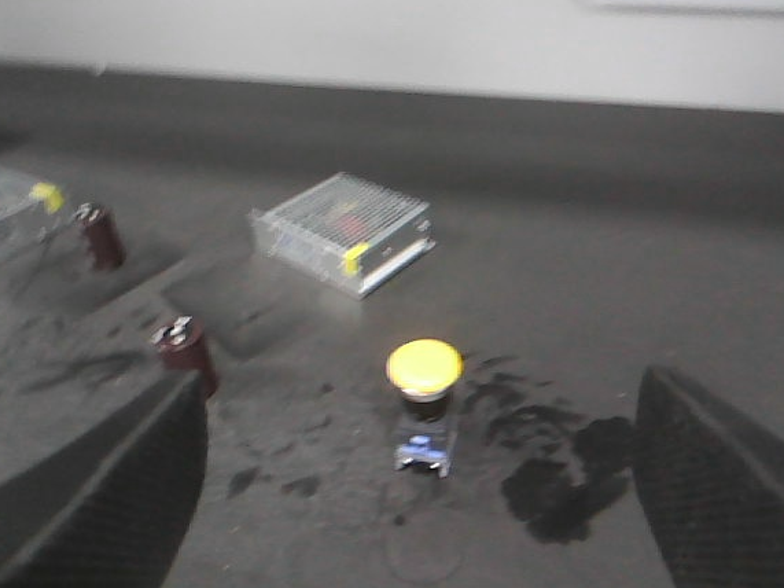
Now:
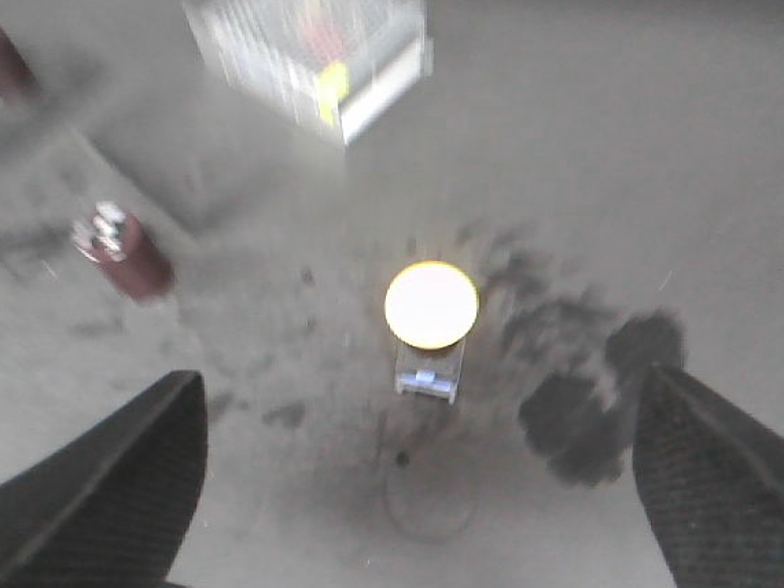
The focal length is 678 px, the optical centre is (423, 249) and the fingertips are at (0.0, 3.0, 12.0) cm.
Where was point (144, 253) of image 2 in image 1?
[200, 351]
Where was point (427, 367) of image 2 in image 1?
[423, 432]
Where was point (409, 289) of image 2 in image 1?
[409, 355]
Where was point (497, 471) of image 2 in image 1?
[482, 531]
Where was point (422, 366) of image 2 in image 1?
[418, 430]
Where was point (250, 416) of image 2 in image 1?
[272, 487]
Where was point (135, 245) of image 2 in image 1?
[196, 339]
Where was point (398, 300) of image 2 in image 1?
[400, 363]
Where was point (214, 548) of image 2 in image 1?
[233, 587]
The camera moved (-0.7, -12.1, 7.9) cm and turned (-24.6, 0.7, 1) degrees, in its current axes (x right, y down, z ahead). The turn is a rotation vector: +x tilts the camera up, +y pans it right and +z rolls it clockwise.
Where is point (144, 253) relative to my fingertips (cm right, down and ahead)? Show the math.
Match in image 1: (200, 351)
Lens distortion: small
Corrected for the turn = (200, 351) rotated by (24.6, -0.7, -1) degrees = (184, 58)
Shift in y = 58 - 253 = -195 px
Pixels from centre = 58 - 249 = -191 px
Depth = (focal length * move down - pixels from centre * move ahead) / shift = (678 * (-12.1) - (-191) * 7.9) / (-195) = (-8203.8 - (-1508.9)) / (-195) = -6694.9 / (-195) = 34.3 cm
Right of the camera = (x - centre x) * depth / focal length = (144 - 423) * 34.3 / 678 = -14.1 cm
Down from the camera = (y - centre y) * depth / focal length = (253 - 249) * 34.3 / 678 = 0.2 cm
From the fingertips = (right, down, depth) - fingertips = (-14.1, 0.2, 34.3) - (0.0, 3.0, 12.0) = (-14.1, -2.8, 22.3) cm
If I closed now, would that point be between the fingertips? no
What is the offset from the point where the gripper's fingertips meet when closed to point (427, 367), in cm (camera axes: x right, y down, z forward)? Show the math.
Match in image 1: (423, 432)
Lens distortion: small
Corrected for the turn = (423, 432) rotated by (24.6, -0.7, -1) degrees = (415, 136)
Shift in y = 136 - 367 = -231 px
Pixels from centre = 136 - 249 = -113 px
Depth = (focal length * move down - pixels from centre * move ahead) / shift = (678 * (-12.1) - (-113) * 7.9) / (-231) = (-8203.8 - (-892.7)) / (-231) = -7311.1 / (-231) = 31.6 cm
Right of the camera = (x - centre x) * depth / focal length = (427 - 423) * 31.6 / 678 = 0.2 cm
Down from the camera = (y - centre y) * depth / focal length = (367 - 249) * 31.6 / 678 = 5.5 cm
From the fingertips = (right, down, depth) - fingertips = (0.2, 5.5, 31.6) - (0.0, 3.0, 12.0) = (0.2, 2.5, 19.6) cm
If I closed now, would that point be between the fingertips? no
